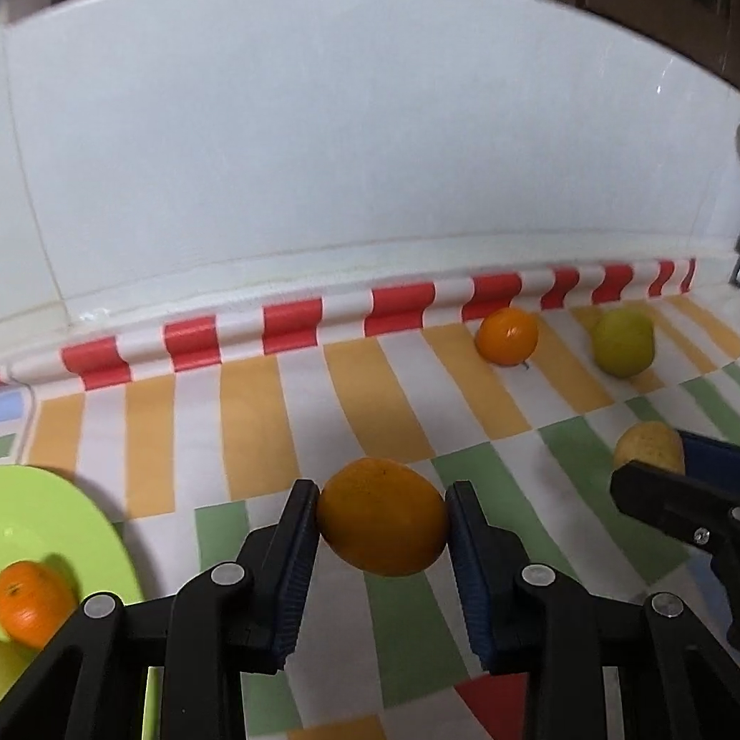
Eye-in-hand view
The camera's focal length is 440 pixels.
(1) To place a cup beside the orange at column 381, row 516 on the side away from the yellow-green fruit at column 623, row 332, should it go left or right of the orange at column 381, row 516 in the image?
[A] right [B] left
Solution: B
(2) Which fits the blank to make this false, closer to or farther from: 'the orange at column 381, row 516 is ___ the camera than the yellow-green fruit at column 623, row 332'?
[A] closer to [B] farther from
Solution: B
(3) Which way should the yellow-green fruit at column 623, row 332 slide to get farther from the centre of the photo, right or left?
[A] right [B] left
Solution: A
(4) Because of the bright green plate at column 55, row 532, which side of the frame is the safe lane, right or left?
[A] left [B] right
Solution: B
